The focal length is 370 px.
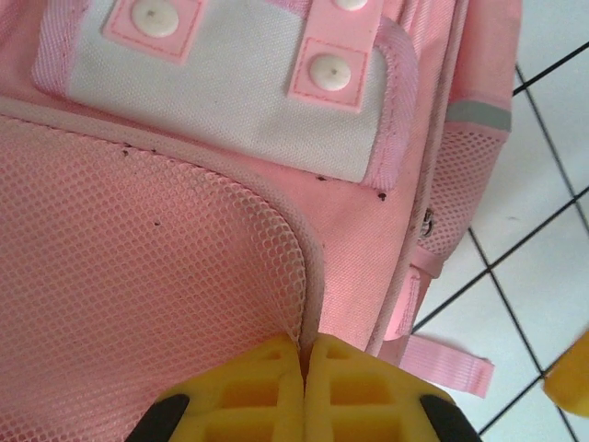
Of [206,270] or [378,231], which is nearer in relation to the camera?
[206,270]

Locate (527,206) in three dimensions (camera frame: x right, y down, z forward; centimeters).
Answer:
(17.9, -1.2, 27.4)

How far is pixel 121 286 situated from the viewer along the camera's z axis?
9.2 cm

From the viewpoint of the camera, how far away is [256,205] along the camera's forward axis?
0.295 feet

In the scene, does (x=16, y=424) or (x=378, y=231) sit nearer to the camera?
(x=16, y=424)

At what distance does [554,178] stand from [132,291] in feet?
1.03

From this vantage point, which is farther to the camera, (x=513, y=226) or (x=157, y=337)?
(x=513, y=226)

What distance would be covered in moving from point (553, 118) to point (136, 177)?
316 millimetres

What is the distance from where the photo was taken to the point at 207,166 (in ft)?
0.30

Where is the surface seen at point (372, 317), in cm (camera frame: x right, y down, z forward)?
(2.8, 3.4, 13.0)

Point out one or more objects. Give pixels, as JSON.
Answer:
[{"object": "smooth pale panel", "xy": [212, 83]}, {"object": "mesh pocket", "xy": [138, 258]}]

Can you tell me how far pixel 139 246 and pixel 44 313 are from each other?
2.9 cm

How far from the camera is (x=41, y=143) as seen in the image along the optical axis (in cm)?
8.6

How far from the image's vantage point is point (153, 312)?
3.69 inches

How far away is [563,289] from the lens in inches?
11.24

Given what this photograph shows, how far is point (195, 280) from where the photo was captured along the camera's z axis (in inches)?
3.70

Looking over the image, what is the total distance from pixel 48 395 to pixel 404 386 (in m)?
0.09

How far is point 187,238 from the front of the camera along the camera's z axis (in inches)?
3.63
